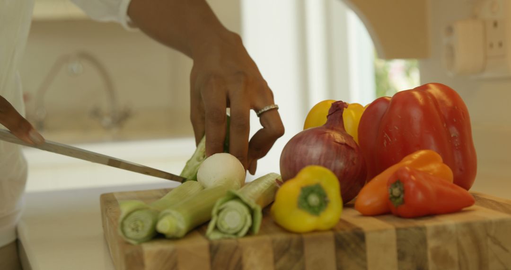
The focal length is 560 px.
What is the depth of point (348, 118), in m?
0.869
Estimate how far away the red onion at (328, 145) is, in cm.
65.0
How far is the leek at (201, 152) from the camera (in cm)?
88.5
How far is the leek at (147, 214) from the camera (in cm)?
50.1
